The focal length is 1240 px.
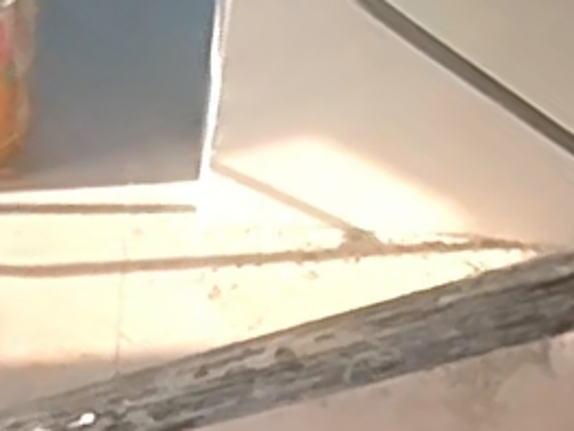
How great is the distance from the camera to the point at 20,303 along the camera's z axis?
1.86m

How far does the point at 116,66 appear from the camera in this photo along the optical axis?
197.2 cm

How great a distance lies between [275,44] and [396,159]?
0.878 feet

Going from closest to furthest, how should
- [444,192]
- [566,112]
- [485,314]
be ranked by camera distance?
[485,314] → [566,112] → [444,192]

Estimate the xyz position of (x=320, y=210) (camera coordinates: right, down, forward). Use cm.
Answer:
(5.2, -0.8, 192.7)

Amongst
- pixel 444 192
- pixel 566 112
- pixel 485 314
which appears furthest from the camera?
pixel 444 192

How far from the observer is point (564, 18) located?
1.69 m

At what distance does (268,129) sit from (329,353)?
5.003ft

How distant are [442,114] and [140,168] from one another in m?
0.50

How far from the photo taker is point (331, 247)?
1948 mm

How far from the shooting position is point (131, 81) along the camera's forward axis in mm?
1982

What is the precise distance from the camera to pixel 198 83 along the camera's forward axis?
1978mm

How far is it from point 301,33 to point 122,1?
31.3cm

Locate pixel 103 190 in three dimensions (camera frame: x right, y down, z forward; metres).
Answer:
(-0.296, -0.040, 1.994)

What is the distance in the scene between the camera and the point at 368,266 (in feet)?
6.39

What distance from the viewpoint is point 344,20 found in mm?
1804

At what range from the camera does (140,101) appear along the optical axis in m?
1.99

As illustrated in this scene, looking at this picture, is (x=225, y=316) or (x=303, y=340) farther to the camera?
(x=225, y=316)

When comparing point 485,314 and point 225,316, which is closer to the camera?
point 485,314

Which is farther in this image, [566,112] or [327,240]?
[327,240]

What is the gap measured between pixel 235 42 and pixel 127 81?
0.26 metres

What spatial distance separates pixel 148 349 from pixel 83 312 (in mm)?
158

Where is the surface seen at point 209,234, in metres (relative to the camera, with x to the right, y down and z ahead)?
(-0.122, 0.029, 1.967)
